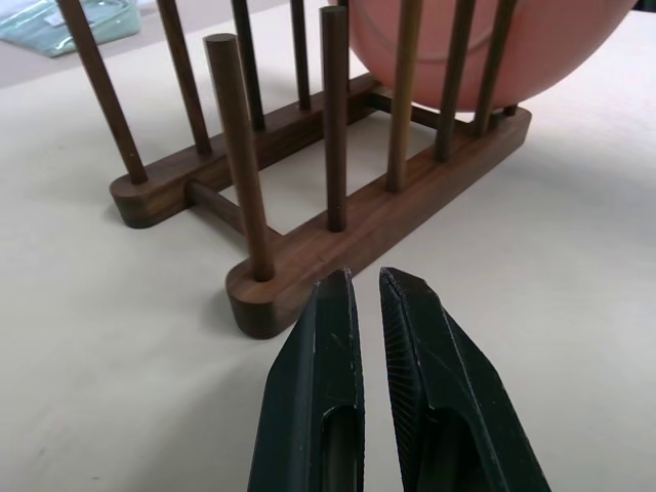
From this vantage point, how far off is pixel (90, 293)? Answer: about 0.164 meters
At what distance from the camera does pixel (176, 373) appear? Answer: about 0.136 meters
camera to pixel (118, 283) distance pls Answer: about 0.168 meters
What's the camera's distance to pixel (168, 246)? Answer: about 0.187 meters
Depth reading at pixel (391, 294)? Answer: about 0.086 meters
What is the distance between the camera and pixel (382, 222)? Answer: about 0.170 meters
